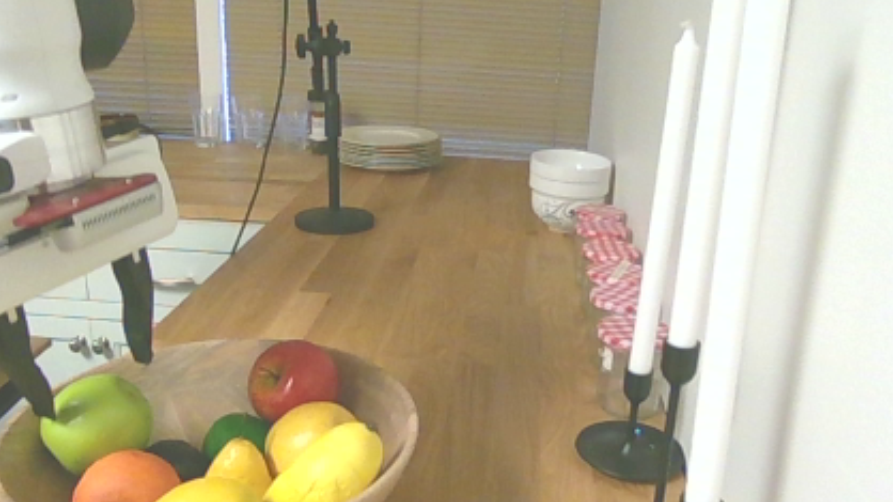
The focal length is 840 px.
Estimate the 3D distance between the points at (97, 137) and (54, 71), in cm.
5.4
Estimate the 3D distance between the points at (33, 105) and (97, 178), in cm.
8.4
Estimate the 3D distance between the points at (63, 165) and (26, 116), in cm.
3.8
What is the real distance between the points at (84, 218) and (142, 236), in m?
0.05
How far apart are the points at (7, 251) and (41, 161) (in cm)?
6.6
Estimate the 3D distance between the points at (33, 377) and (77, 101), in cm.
19.6
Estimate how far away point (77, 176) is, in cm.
57.3
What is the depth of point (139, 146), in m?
0.63
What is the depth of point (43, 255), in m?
0.57
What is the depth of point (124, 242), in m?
0.63
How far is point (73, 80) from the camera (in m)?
0.55
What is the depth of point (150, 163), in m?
0.64
